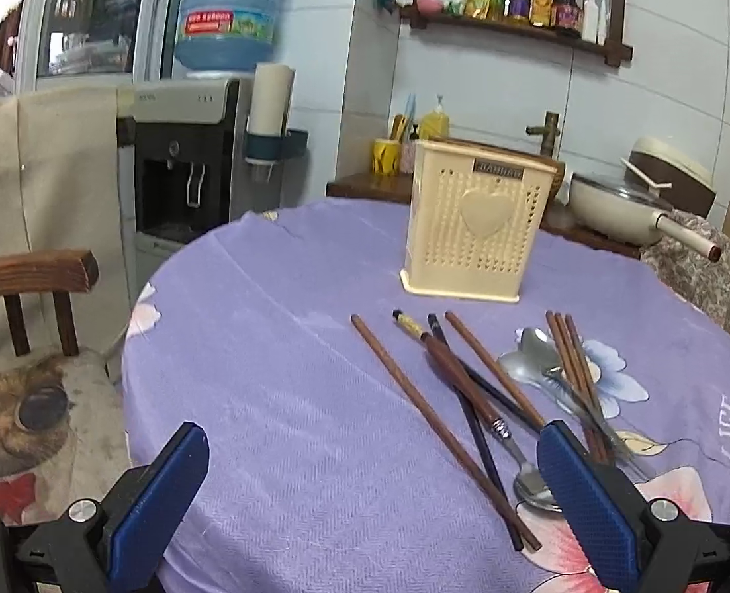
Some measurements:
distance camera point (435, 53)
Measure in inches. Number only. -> 47.4
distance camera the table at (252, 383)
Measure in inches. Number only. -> 10.5
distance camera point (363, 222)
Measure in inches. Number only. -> 25.1
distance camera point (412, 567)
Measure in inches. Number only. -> 6.1
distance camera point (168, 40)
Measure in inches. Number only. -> 35.5
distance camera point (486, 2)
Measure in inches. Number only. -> 39.3
